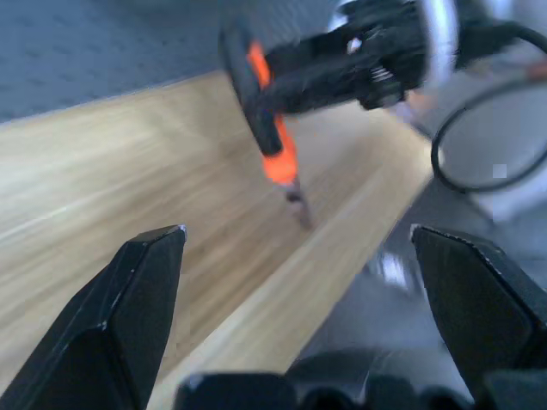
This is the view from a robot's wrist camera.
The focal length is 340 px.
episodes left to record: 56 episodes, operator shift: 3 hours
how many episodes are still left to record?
there are 56 episodes left to record.
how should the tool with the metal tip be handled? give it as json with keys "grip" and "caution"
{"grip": "hold it firmly by the handle", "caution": "keep the metal tip away from people and cables"}
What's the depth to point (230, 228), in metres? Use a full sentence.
The image puts point (230, 228) at a depth of 0.278 m.
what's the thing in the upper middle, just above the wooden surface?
it's an orange and black tool with a thin metal tip, held by a black gripper.
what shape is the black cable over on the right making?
a curved loop
